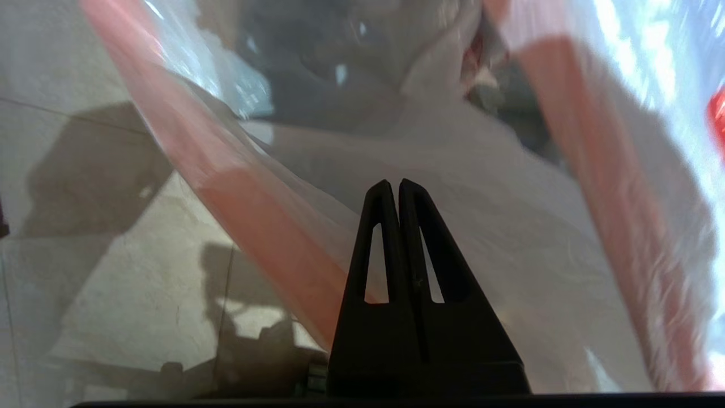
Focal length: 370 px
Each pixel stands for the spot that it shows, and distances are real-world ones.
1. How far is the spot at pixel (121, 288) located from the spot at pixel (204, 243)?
153 mm
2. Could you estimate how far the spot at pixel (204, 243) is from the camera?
512 mm
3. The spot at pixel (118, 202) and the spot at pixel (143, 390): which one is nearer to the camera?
the spot at pixel (118, 202)
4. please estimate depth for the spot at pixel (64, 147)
453 mm
